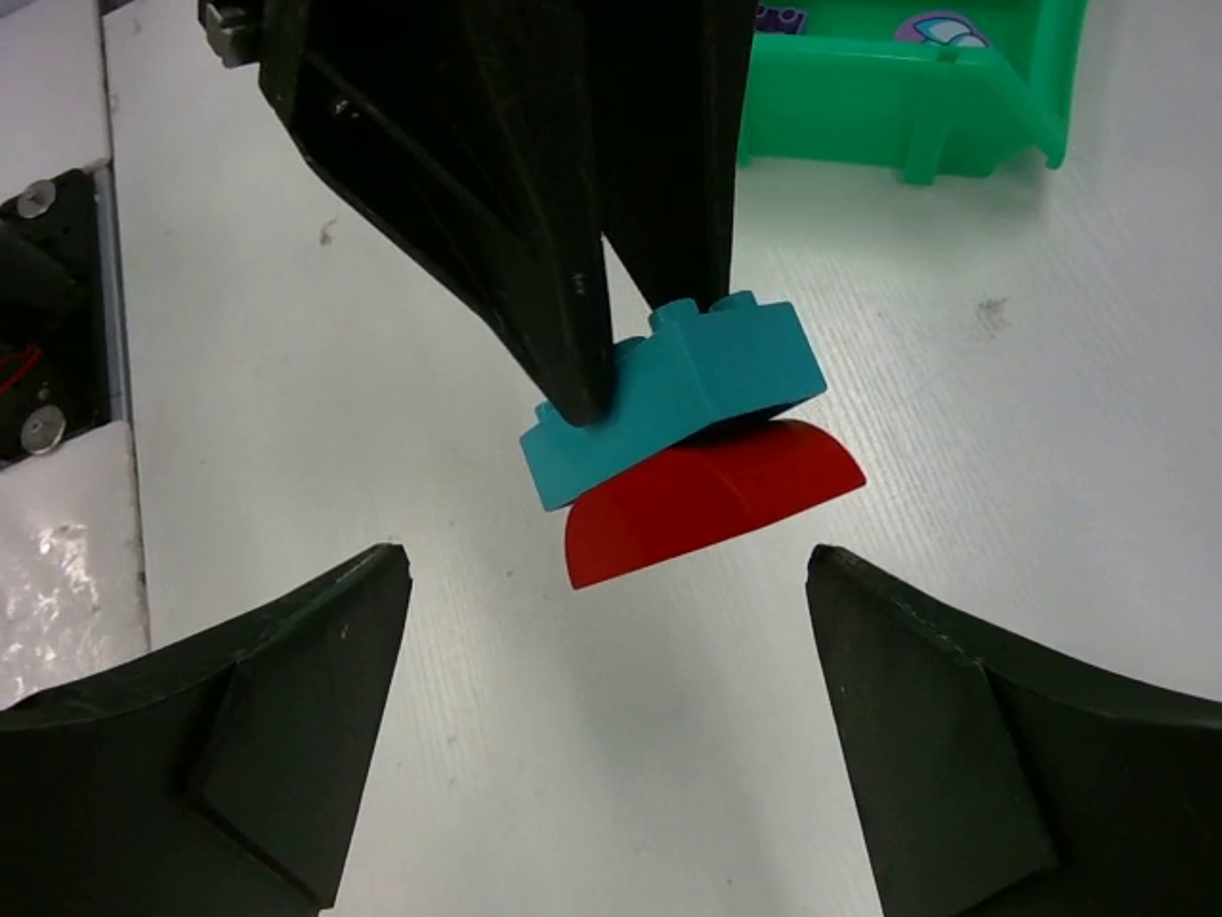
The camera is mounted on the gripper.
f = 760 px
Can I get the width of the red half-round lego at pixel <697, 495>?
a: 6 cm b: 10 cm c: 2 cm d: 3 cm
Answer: c
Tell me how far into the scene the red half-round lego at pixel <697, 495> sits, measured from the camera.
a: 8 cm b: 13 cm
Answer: b
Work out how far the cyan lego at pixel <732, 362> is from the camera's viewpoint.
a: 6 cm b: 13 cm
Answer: b
